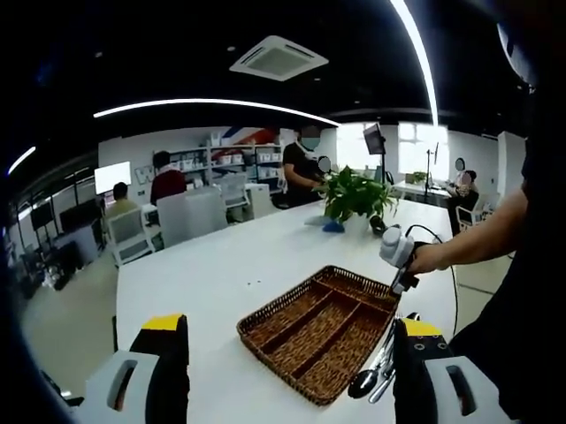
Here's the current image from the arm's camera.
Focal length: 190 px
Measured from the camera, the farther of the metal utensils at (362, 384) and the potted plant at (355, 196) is the potted plant.
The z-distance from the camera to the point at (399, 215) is 1.23 metres.
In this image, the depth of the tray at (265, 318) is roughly 0.42 metres.
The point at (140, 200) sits 3.51 metres from the camera.
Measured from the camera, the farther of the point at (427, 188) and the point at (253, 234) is the point at (427, 188).
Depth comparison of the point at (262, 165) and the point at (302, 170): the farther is the point at (262, 165).
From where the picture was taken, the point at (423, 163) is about 4.11 metres away.
